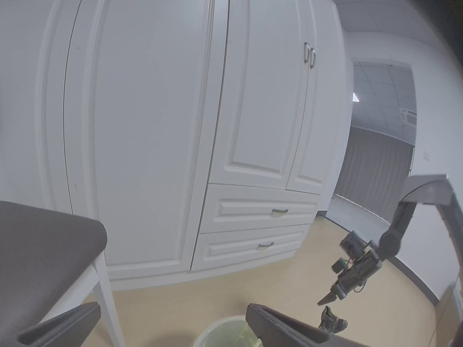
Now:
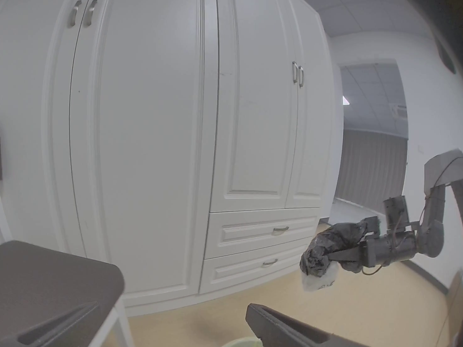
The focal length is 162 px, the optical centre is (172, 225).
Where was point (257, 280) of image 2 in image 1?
[251, 262]
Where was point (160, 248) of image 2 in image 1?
[153, 217]
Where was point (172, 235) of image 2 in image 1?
[166, 204]
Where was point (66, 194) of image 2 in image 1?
[56, 153]
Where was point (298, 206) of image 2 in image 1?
[299, 190]
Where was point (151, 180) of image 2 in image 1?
[147, 142]
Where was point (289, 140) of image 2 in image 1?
[295, 119]
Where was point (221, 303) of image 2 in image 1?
[213, 282]
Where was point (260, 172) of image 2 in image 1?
[264, 148]
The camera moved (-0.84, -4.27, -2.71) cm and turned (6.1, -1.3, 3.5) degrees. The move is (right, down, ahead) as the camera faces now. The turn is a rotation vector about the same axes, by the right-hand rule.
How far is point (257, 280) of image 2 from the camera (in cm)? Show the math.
Match in image 1: (251, 262)
Lens distortion: too large to triangulate
Depth by eye ≈ 78.1 cm
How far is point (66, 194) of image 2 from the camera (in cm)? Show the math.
Match in image 1: (56, 153)
Lens distortion: too large to triangulate
Depth by eye ≈ 37.5 cm
